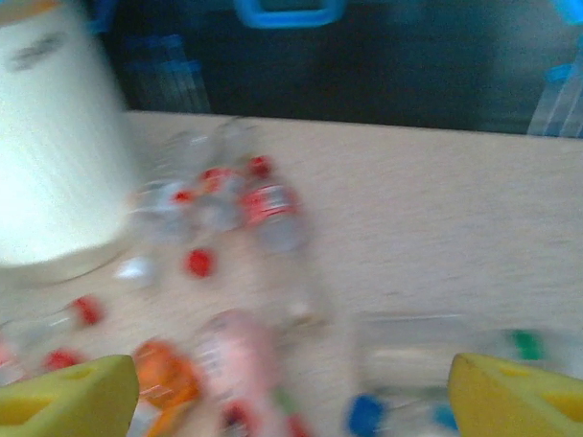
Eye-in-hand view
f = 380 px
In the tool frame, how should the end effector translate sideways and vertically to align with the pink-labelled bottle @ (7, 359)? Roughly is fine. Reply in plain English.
The gripper should go 26 centimetres to the left and 19 centimetres down.
